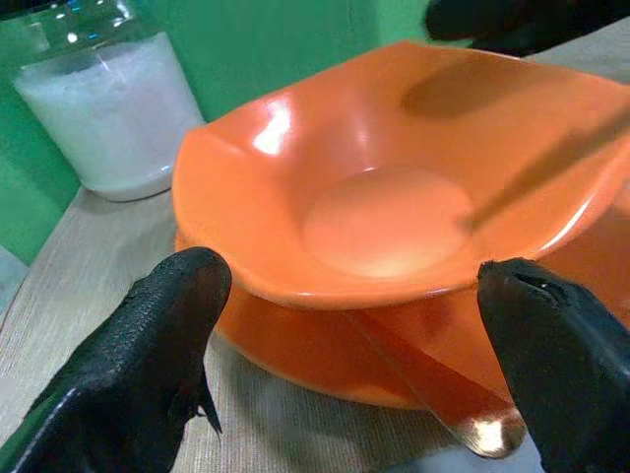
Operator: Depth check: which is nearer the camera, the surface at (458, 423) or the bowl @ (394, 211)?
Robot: the surface at (458, 423)
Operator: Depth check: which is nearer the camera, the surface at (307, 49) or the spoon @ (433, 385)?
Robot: the spoon @ (433, 385)
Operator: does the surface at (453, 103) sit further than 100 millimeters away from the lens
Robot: yes
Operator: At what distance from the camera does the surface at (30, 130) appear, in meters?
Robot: 0.289 meters
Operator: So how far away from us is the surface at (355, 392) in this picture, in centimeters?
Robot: 13.0 centimeters
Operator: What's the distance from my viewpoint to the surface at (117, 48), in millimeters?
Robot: 253 millimeters
